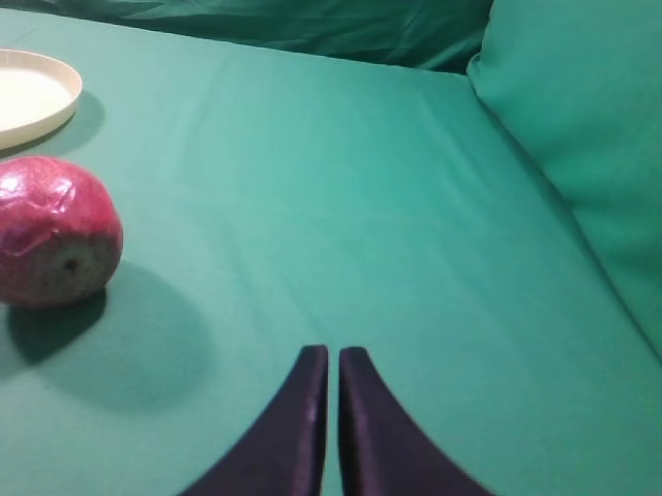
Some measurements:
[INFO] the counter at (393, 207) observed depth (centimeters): 40.5
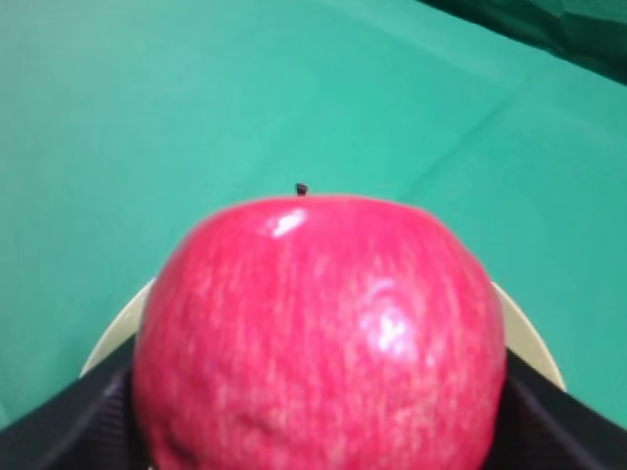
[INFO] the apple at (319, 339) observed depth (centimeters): 7.3
